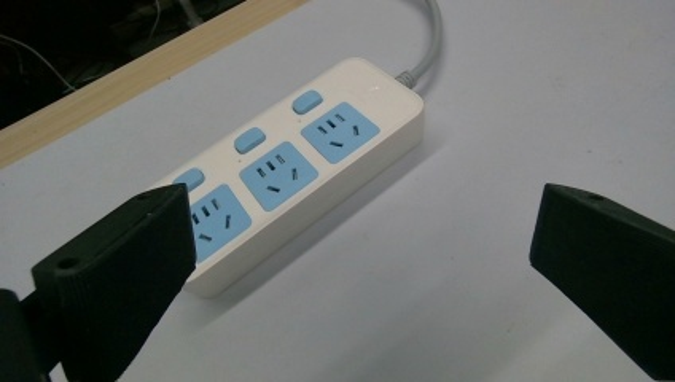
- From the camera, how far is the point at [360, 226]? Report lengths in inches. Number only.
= 7.6
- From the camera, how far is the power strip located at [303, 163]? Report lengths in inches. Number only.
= 7.4
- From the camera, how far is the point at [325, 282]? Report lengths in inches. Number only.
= 7.1
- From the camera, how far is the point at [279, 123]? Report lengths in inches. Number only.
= 8.2
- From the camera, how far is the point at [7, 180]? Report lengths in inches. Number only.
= 10.7
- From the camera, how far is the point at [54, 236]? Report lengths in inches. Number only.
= 9.1
